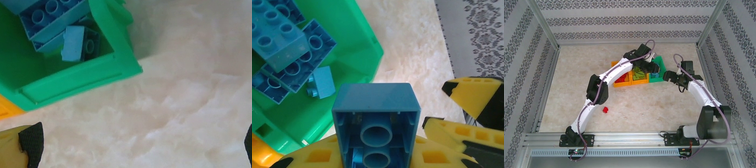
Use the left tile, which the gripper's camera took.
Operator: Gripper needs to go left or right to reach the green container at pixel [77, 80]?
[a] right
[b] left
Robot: [b]
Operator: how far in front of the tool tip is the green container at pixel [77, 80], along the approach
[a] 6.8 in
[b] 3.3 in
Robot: [b]
